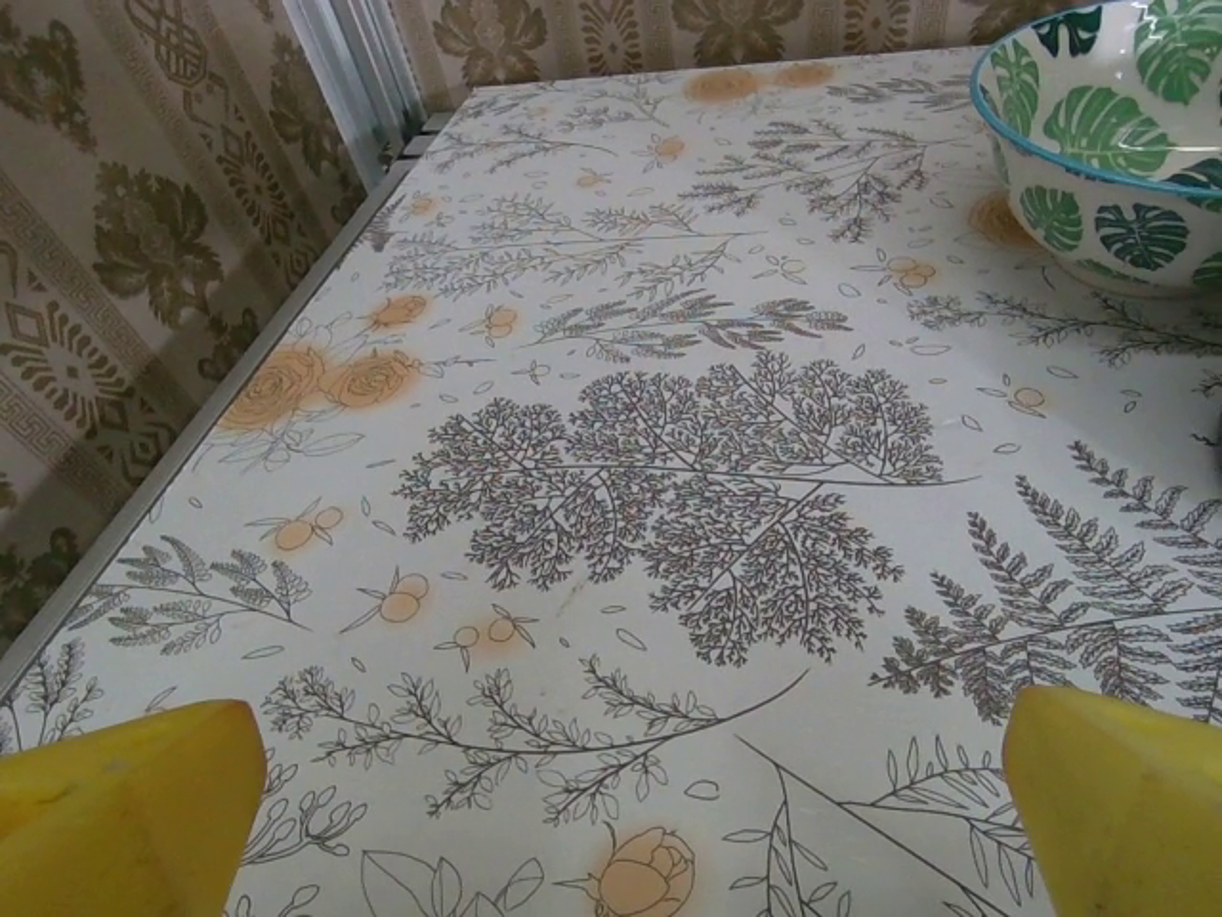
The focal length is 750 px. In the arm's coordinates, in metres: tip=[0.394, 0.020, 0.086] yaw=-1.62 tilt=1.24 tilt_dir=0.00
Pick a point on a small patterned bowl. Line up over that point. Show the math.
Small patterned bowl: pixel (1096, 96)
Where the gripper would land: (685, 890)
Offset right in the image ≈ 0.159 m
Offset up in the image ≈ 0.221 m
Image right, in the arm's axes = (cos(yaw), sin(yaw)) = (cos(-1.62), sin(-1.62)) = (-0.049, -0.999)
Image up, in the arm's axes = (-sin(yaw), cos(yaw)) = (0.999, -0.049)
Move = offset right × image right + offset up × image up = 0.159 × (-0.049, -0.999) + 0.221 × (0.999, -0.049) = (0.213, -0.170) m
Goal = tip + move = (0.394, 0.020) + (0.213, -0.170) = (0.607, -0.150) m
Distance to move = √(0.213² + (-0.170)²) = 0.273 m
Lined up already (within 0.02 m)? 0.273 ≥ 0.02, so no
